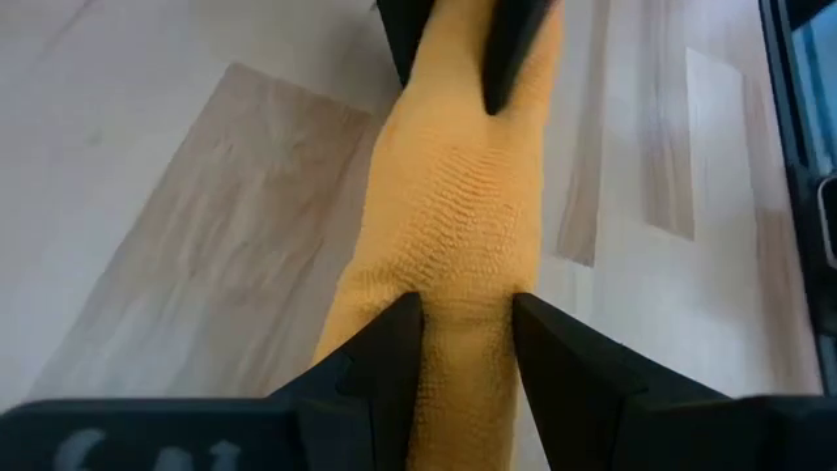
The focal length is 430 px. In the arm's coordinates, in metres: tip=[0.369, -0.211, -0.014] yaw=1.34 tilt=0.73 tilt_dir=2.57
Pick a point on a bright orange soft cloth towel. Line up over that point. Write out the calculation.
Bright orange soft cloth towel: pixel (449, 242)
Spot straight below the gripper: (461, 313)
Offset right in the picture: about -0.005 m
Offset up in the picture: about 0.016 m
Picture right, in the arm's axes = (cos(yaw), sin(yaw)) = (cos(1.34), sin(1.34)) = (0.229, 0.973)
Picture up, in the arm's axes = (-sin(yaw), cos(yaw)) = (-0.973, 0.229)
Move = offset right * picture right + offset up * picture up = -0.005 * (0.229, 0.973) + 0.016 * (-0.973, 0.229) = (-0.017, -0.001) m
Target = tip + move = (0.369, -0.211) + (-0.017, -0.001) = (0.352, -0.212) m
Length of the move = sqrt((-0.017)^2 + (-0.001)^2) = 0.017 m
Already lined up (within 0.02 m)? 0.017 < 0.02, so yes
